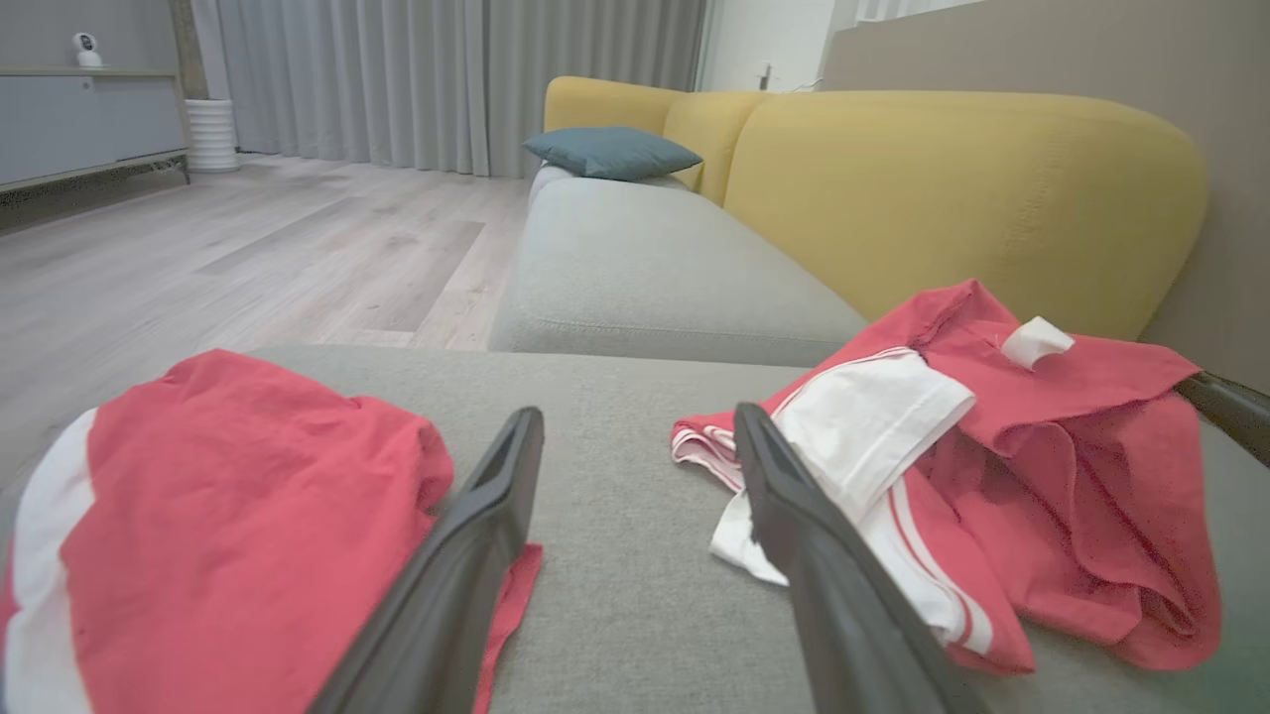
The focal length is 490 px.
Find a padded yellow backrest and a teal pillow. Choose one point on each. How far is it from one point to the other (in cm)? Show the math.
Padded yellow backrest: at (952, 188), depth: about 65.2 cm
Teal pillow: at (610, 152), depth: about 158.3 cm
Offset across the image: about 70.9 cm
Depth offset = 158.3 - 65.2 = 93.1 cm
Straight-line distance = sqrt(offset across the image^2 + depth offset^2) = sqrt(70.9^2 + 93.1^2) = 117.0 cm
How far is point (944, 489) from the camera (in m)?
0.277
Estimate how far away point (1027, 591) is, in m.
0.229
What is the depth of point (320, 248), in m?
1.694
